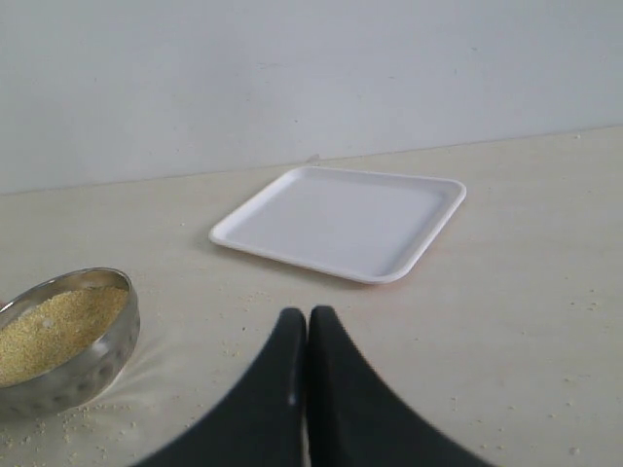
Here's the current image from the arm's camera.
Question: how far do the fingers have to go forward to get to the tray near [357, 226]
[millimeters] Tell me briefly.
Answer: 389mm or so.

Question: how far do the fingers have to go forward to get to the steel bowl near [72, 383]
[millimeters] Tell me briefly.
Answer: 186mm or so.

Question: Tell me which way, left or right, the TCP should go for the tray. Answer in a sentence.
Answer: Pretty sure it's right.

Question: How far must the end effector travel sideways and vertically to aim directly at the steel bowl in millimeters? Tell me briefly.
Answer: Just 169mm left and 167mm down.

